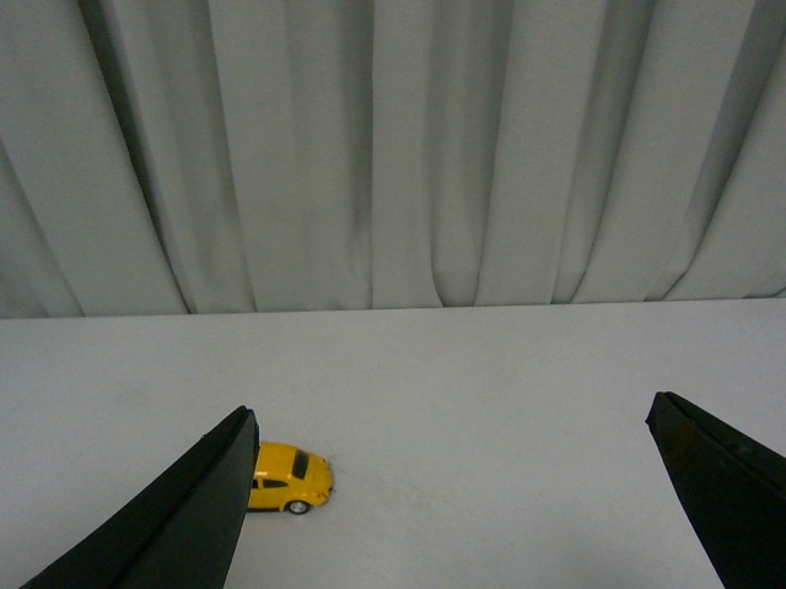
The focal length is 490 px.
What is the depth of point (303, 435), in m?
0.445
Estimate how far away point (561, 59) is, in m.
0.416
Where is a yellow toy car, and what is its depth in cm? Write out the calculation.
Location: (292, 479)
Edge pixels: (288, 511), (296, 449)
Apparent span = √((296 - 288)² + (511 - 449)²) = 63 px
Physical span ≈ 4.6 cm
Distance = focal length · physical span / apparent span = 490 · 4.6 / 63 = 35.8 cm
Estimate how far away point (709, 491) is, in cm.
8.3
